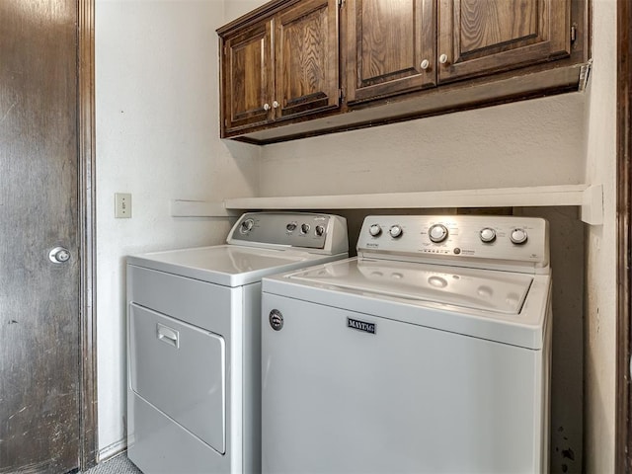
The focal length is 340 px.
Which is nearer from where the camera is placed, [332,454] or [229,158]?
[332,454]

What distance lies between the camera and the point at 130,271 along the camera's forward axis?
4.83ft

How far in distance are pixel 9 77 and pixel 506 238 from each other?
1852 millimetres

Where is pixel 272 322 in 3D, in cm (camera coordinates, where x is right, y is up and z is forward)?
(-13, -25, 102)

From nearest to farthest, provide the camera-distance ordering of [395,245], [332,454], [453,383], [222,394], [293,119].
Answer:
[453,383]
[332,454]
[222,394]
[395,245]
[293,119]

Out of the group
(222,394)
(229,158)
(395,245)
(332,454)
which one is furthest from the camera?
(229,158)

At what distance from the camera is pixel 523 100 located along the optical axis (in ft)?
4.47

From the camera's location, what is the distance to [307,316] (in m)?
0.94

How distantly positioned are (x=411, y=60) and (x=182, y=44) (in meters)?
1.20

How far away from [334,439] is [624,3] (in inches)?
40.7

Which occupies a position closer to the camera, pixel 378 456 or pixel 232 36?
pixel 378 456

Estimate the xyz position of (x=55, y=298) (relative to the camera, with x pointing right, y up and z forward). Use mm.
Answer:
(-1045, -248, 1374)

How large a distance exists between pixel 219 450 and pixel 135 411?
60cm

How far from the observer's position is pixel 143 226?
5.38 feet

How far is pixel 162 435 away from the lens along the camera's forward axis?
4.42 feet

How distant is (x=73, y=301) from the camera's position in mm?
1422

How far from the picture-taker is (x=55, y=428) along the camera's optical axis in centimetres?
139

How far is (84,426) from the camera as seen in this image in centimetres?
145

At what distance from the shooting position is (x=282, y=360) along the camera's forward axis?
1.00 m

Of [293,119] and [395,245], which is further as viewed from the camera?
[293,119]

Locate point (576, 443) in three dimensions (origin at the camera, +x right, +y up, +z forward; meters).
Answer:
(1.00, -0.80, 1.32)

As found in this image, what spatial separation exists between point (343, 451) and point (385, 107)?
4.19ft

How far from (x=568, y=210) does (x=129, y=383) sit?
196 centimetres
